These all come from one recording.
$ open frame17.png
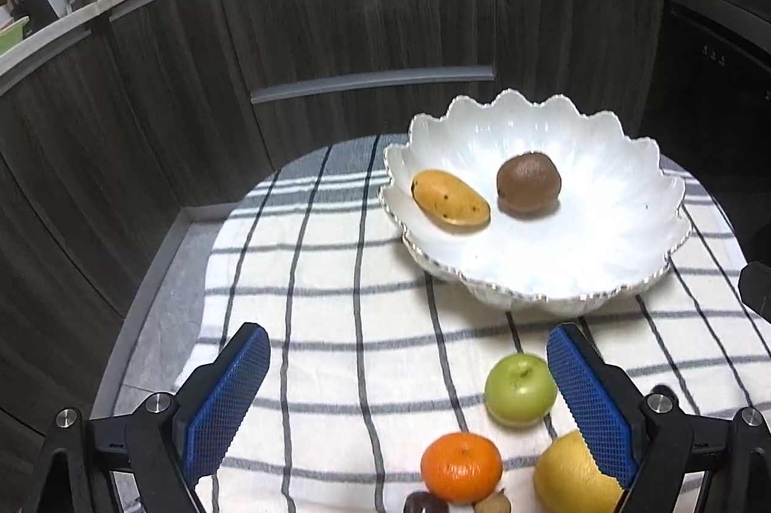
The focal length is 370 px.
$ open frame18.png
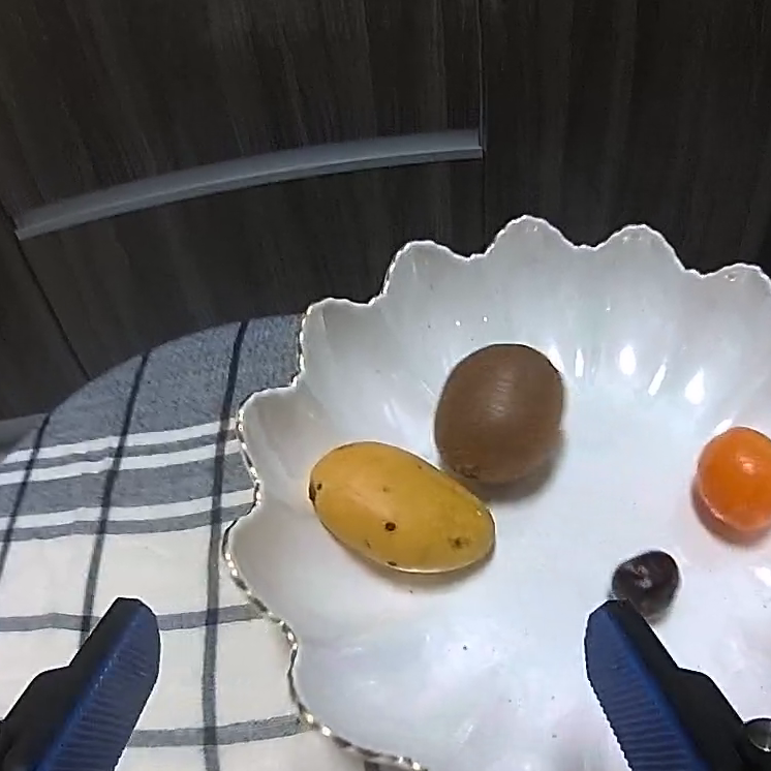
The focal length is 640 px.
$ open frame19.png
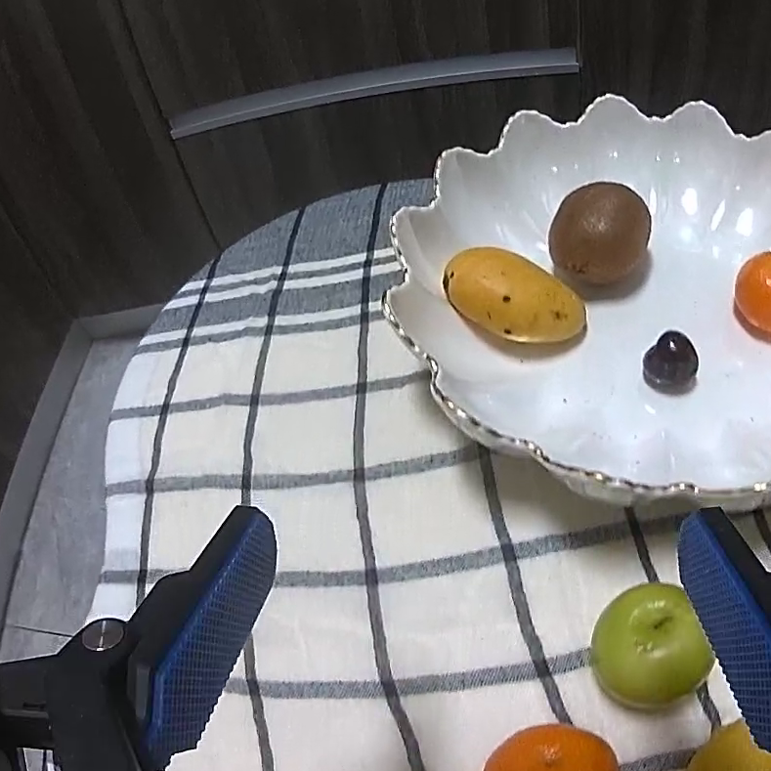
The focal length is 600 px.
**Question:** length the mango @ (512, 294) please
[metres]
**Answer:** 0.079

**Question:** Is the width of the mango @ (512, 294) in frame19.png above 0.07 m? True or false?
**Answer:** false

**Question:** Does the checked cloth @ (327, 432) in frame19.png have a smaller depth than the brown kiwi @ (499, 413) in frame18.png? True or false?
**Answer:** false

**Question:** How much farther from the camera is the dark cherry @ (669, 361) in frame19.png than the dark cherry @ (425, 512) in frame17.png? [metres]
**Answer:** 0.116

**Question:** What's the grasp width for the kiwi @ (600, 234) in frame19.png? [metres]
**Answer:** 0.058

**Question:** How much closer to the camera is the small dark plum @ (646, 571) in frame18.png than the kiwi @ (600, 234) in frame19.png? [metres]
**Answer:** 0.097

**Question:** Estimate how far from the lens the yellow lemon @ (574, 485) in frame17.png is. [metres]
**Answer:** 0.147

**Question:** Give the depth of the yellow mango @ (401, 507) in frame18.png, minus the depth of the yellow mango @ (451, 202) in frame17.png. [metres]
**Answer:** -0.085

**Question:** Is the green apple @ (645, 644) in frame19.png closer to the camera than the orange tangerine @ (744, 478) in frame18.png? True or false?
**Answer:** true

